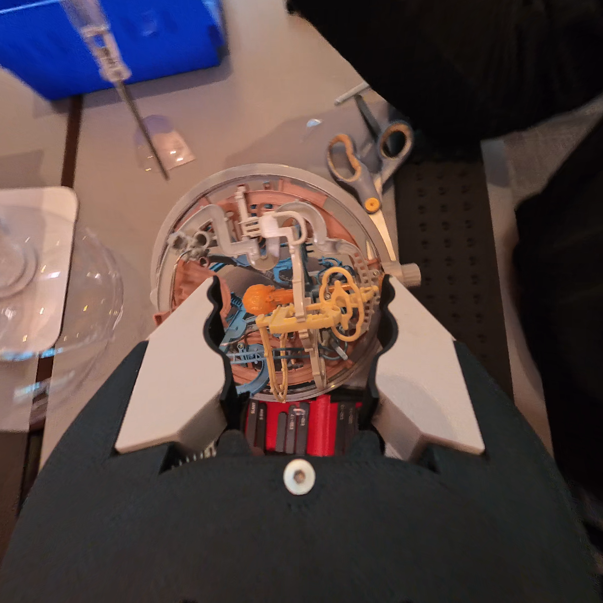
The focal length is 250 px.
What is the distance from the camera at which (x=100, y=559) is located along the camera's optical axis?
4.0cm

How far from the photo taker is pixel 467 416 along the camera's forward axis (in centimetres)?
6.4

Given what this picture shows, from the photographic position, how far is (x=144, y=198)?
345mm

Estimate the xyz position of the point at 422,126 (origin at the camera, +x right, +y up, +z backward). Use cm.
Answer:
(13.5, 19.5, -28.1)

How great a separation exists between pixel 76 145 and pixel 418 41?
0.447 meters

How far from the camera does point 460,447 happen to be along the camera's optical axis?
2.28 inches

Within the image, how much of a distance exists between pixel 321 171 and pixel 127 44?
0.290m

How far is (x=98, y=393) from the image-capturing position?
70 millimetres

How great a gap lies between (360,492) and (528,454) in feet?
0.133

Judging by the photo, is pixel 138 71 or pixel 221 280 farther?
pixel 138 71

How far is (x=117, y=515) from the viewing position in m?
0.044

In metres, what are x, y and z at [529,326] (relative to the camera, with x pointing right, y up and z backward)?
(0.244, -0.027, -0.271)

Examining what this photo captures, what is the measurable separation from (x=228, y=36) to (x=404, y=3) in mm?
312

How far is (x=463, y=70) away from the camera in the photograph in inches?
8.63

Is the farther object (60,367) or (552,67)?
(60,367)

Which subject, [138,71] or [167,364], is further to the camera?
[138,71]

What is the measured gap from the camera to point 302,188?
0.618 feet
